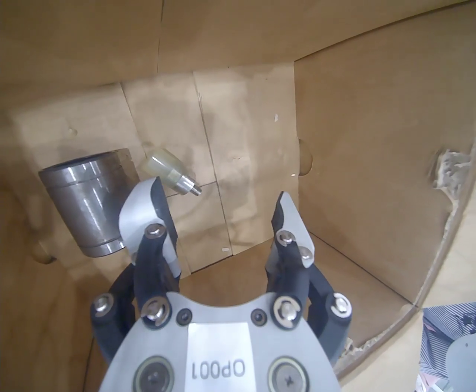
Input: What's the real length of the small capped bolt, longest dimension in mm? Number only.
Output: 62
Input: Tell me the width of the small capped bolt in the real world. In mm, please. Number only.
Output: 28
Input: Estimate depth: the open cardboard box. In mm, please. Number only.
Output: 143
